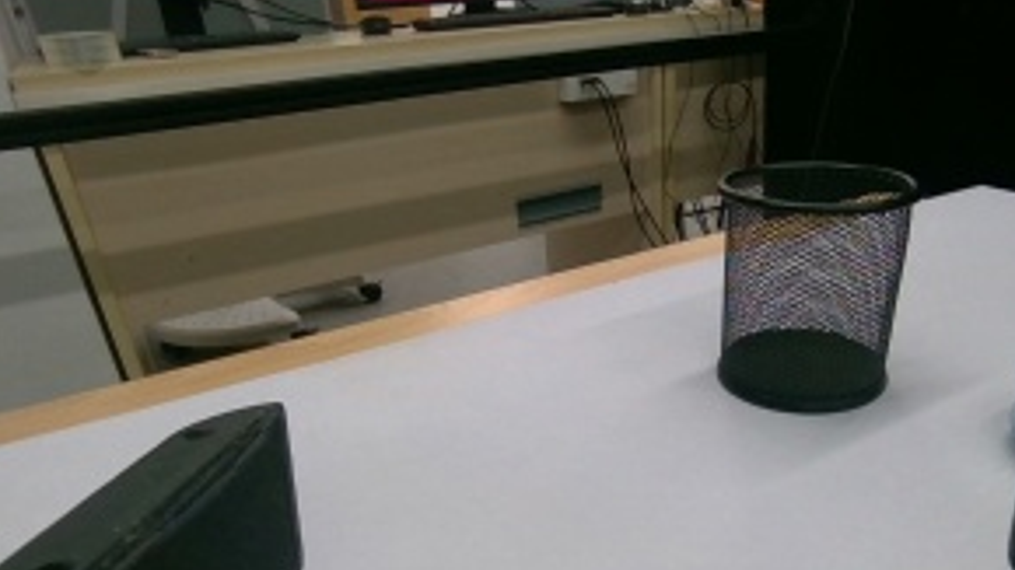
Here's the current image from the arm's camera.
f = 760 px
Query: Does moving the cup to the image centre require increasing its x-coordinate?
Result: No.
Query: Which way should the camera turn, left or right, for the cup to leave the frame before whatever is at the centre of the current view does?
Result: Left.
